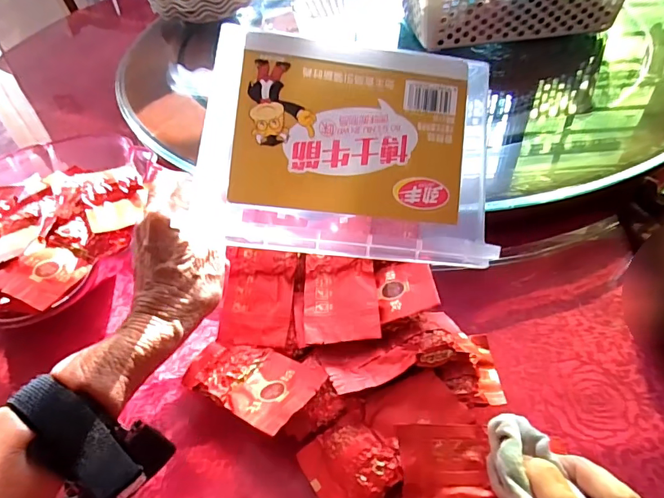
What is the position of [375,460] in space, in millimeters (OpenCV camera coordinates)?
(28, 136, 289)

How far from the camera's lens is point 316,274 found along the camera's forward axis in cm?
35.8

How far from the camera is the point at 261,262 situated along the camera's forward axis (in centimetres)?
37.2

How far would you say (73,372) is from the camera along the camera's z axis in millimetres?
240

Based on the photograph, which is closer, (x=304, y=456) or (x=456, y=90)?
(x=456, y=90)

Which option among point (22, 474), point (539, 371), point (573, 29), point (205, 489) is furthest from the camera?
point (573, 29)

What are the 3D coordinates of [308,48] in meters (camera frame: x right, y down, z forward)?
(-0.013, -0.116, 0.260)

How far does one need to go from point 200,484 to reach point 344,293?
0.167 metres

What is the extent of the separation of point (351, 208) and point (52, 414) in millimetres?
193

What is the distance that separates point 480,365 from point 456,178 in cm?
14.8

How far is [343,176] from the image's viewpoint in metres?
0.265

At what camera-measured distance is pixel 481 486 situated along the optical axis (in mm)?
285

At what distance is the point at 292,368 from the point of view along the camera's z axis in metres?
0.337

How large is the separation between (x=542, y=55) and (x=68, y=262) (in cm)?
61.9

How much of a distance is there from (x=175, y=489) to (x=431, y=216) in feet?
0.828

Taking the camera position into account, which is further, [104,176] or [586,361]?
[104,176]

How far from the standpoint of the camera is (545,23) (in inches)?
22.86

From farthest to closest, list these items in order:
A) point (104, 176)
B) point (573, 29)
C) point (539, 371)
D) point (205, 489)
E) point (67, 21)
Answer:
point (67, 21)
point (573, 29)
point (104, 176)
point (539, 371)
point (205, 489)

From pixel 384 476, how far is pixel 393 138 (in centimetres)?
21.0

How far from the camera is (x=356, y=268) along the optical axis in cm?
35.7

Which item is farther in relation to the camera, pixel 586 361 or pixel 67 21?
pixel 67 21

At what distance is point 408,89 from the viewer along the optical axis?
0.265 meters

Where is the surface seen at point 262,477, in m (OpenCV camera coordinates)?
(-0.048, 0.157, 0.309)
